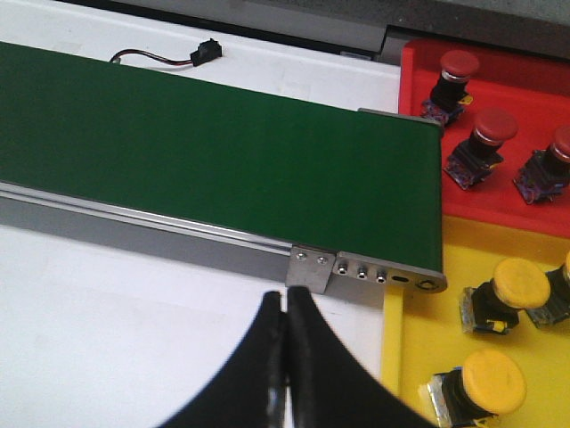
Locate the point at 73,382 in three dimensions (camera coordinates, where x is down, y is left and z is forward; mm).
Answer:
(130, 157, 321)

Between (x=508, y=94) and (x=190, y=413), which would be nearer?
(x=190, y=413)

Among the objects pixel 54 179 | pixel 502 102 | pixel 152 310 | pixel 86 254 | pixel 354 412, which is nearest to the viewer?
pixel 354 412

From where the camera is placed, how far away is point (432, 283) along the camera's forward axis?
0.314 metres

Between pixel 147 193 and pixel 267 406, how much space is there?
28.8cm

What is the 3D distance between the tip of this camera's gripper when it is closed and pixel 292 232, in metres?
0.205

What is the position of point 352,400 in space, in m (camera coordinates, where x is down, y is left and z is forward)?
(0.030, -0.010, 0.067)

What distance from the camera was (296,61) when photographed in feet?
1.786

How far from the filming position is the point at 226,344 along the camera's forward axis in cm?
34.4

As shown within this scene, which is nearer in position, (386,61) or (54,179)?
(54,179)

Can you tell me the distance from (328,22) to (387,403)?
0.530 metres

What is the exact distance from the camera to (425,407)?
32.1 cm

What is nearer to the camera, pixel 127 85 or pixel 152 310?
pixel 152 310

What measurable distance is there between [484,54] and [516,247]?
245mm

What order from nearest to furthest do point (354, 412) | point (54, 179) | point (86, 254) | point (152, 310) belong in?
point (354, 412)
point (54, 179)
point (152, 310)
point (86, 254)

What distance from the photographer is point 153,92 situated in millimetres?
393

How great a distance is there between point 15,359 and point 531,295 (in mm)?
371

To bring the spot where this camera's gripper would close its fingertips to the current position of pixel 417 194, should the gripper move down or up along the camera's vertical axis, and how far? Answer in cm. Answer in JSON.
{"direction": "up", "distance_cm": 4.0}

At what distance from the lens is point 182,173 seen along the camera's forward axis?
0.345 metres

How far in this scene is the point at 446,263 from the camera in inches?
15.35

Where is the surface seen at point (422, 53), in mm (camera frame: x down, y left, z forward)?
(-182, -161, 526)

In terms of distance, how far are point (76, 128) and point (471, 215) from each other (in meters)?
0.344

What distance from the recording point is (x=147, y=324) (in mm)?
349

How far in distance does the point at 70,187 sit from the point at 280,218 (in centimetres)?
16.0

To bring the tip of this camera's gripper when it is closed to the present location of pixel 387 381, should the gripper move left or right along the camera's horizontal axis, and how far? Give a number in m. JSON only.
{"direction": "right", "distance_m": 0.070}

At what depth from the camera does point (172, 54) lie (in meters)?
0.533

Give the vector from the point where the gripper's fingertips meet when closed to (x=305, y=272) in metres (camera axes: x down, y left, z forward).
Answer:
(0.021, -0.013, 0.224)
